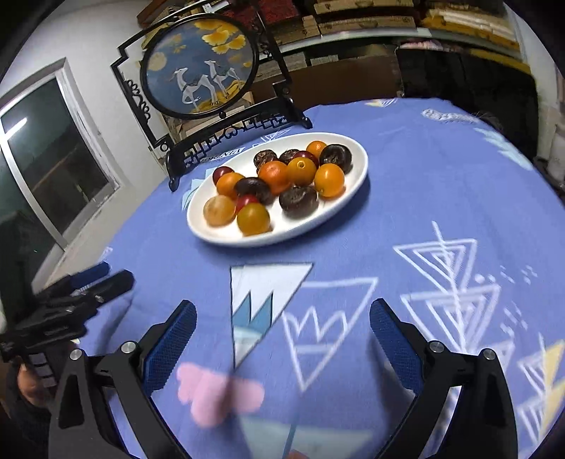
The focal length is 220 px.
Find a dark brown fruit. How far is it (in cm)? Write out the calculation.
Location: (299, 201)
Edges: (279, 203), (318, 201)
Size in pixels = √((318 - 279)² + (203 - 201)²) = 39 px
True size ≈ 4.2 cm
Distance from the camera = focal length · true size / size in pixels = 220 · 4.2 / 39 = 23.7 cm
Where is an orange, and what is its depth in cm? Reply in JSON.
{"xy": [273, 171], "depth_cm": 26.6}
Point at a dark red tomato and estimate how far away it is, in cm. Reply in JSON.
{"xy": [220, 169], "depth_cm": 32.5}
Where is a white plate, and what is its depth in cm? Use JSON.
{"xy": [198, 227], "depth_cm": 26.1}
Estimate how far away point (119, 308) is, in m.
0.242
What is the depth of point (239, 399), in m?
0.128
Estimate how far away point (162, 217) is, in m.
0.397
